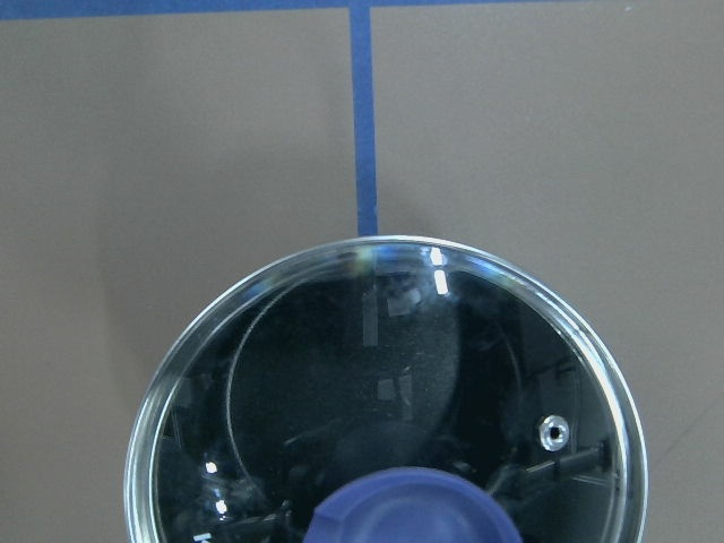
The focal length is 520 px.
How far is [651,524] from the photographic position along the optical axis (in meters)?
0.28

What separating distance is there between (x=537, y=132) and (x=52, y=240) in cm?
24.5

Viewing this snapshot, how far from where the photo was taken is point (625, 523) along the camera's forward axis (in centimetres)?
21.1

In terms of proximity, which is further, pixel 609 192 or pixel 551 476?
pixel 609 192

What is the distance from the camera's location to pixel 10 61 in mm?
249

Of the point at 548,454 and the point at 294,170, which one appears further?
the point at 294,170

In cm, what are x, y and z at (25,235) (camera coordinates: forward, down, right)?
(25.7, -1.9, -16.5)

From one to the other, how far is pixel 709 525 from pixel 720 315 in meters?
0.12

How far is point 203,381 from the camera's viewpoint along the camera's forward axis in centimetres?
23.0

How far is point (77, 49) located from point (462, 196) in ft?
0.65

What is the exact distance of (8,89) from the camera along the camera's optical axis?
0.822ft

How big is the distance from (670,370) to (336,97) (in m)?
0.22

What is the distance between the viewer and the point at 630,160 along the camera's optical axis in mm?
262

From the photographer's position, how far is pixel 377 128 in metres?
0.26

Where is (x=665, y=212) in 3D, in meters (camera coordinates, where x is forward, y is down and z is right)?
(0.265, -0.031, 0.153)

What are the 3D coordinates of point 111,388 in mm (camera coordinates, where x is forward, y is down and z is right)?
(266, 58, -127)

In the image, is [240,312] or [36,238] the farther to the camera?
[36,238]

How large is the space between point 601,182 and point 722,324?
99 millimetres

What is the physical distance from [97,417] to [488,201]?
22.5cm

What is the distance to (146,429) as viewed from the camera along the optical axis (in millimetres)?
200

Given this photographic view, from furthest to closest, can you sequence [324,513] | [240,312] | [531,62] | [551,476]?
[531,62]
[551,476]
[240,312]
[324,513]

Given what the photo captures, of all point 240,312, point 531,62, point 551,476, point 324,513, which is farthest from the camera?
point 531,62

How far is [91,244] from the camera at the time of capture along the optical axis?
0.26 meters
